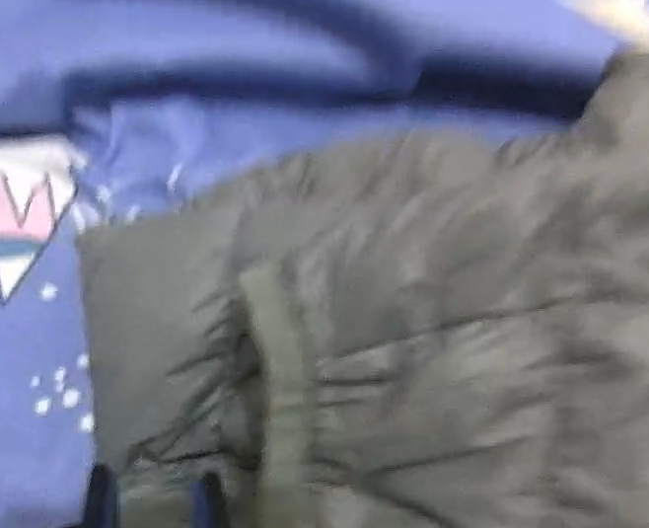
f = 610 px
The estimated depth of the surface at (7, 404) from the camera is 0.206 metres.
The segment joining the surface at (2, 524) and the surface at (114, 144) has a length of 0.183 metres.
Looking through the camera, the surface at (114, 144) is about 0.280 metres away.
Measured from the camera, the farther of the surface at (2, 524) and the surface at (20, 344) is the surface at (20, 344).
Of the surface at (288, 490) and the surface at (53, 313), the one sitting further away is the surface at (53, 313).
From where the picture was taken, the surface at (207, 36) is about 0.272 metres away.
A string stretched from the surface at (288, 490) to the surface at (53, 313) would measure 0.143 metres.
